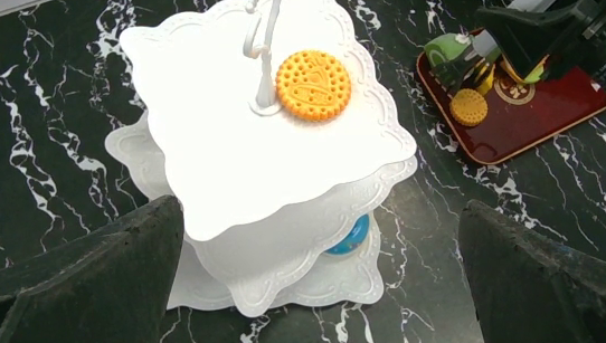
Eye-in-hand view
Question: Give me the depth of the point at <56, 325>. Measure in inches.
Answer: 3.3 inches

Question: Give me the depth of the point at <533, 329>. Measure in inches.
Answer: 3.7 inches

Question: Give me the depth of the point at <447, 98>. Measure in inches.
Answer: 23.3 inches

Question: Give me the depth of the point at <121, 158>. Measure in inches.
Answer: 15.7 inches

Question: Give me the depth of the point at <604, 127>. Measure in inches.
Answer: 23.6 inches

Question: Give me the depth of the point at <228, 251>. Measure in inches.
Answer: 15.3 inches

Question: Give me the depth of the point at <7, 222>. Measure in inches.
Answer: 20.9 inches

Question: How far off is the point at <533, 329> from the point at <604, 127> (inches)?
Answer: 24.3 inches

